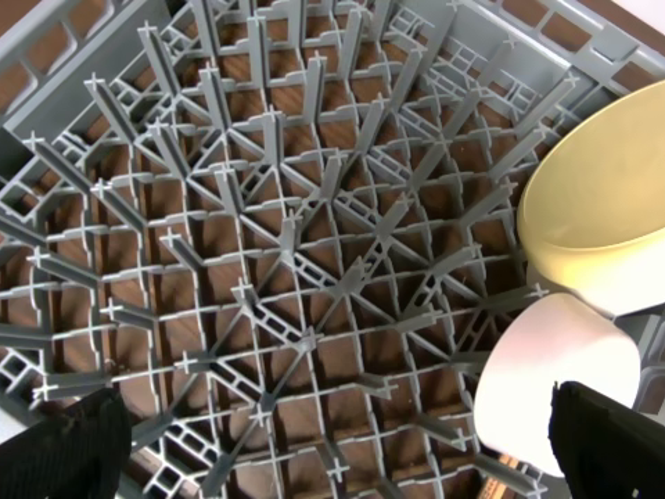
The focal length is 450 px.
Is the spot at (x=297, y=219) less than 0.2 m away from where the picture was taken? Nope.
the camera and the spot at (x=241, y=124) less than 0.19 m apart? Nope.
Give me the direct distance from the spot at (x=283, y=315) to the spot at (x=144, y=397). Use m. 0.120
